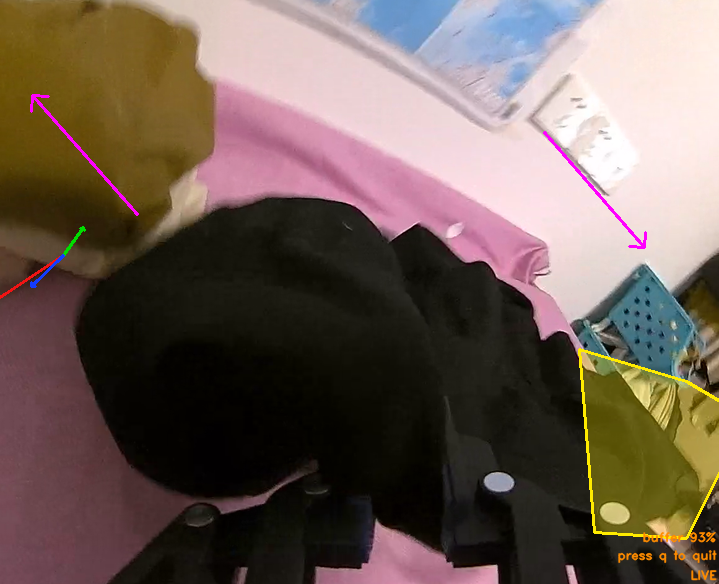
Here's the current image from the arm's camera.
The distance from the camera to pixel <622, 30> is 324 mm.
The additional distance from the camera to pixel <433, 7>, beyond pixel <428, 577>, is 155 mm.
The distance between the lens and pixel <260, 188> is 321 mm.
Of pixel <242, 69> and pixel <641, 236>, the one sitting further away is pixel <641, 236>.
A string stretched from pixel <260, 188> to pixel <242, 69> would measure 141 mm.
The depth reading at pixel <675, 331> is 639 mm.
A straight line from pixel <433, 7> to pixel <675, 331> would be 816 mm long.
